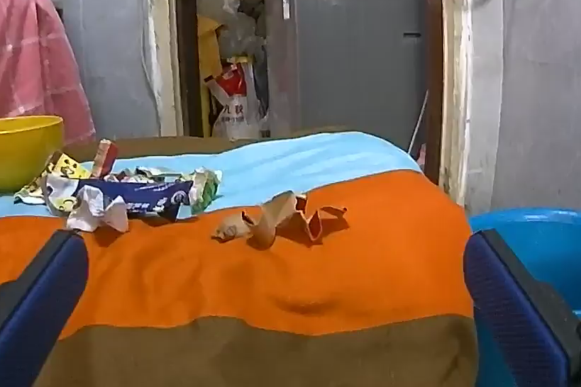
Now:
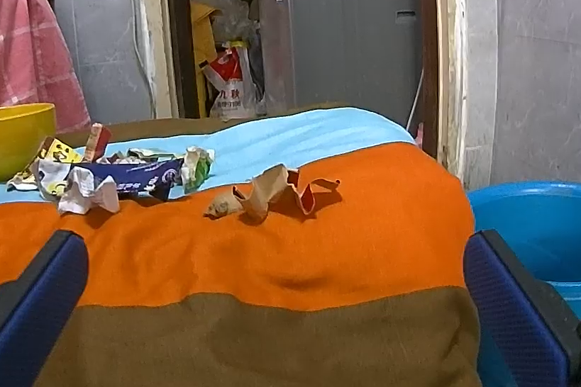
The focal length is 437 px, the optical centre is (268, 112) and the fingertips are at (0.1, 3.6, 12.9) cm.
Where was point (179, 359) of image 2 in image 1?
[188, 380]
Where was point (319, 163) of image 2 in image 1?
[326, 189]
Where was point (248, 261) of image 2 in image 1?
[256, 285]
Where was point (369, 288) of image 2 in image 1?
[372, 313]
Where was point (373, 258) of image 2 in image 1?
[377, 284]
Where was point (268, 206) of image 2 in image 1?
[276, 231]
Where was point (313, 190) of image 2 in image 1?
[321, 216]
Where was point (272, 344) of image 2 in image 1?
[278, 367]
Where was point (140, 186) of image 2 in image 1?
[148, 207]
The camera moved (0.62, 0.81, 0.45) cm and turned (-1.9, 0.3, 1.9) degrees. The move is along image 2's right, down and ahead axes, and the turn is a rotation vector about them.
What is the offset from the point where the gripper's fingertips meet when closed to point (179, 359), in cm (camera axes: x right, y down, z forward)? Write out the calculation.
In image 1: (188, 380)
Lens distortion: large, but it mostly cancels out here
Without the rotation = (188, 380) rotated by (1.9, -0.3, -1.9) degrees = (196, 363)
Parallax in x = 196 − 179 = 17 px
Pixels from centre = 196 − 268 = -72 px
Depth = (focal length × move right − pixels from centre × move ahead) ÷ parallax = (437 × 0.62 − (-72) × 0.45) ÷ 17 = (270.94 − (-32.4)) ÷ 17 = 303.34 ÷ 17 = 17.8 cm
Right of the camera ≈ -4.2 cm
Down from the camera ≈ 11.6 cm
From the fingertips = (right, down, depth) − fingertips = (-4.2, 11.6, 17.8) − (0.1, 3.6, 12.9) = (-4.3, 8.0, 4.9) cm
Would closing now pinch that exact spot? no
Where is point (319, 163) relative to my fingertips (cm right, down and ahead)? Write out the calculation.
In image 1: (326, 189)
Lens distortion: small
Without the rotation = (326, 189) rotated by (1.9, -0.3, -1.9) degrees = (326, 172)
Parallax in y = 172 − 163 = 9 px, too small to triangulate
Estimated depth ≈ 35.0 cm
Right of the camera = (x − centre x) × depth ÷ focal length = (319 − 268) × 35.0 ÷ 437 = 4.1 cm
Down from the camera = (y − centre y) × depth ÷ focal length = (163 − 112) × 35.0 ÷ 437 = 4.1 cm
From the fingertips = (right, down, depth) − fingertips = (4.1, 4.1, 35.0) − (0.1, 3.6, 12.9) = (4.0, 0.5, 22.1) cm
Would closing now pinch that exact spot? no
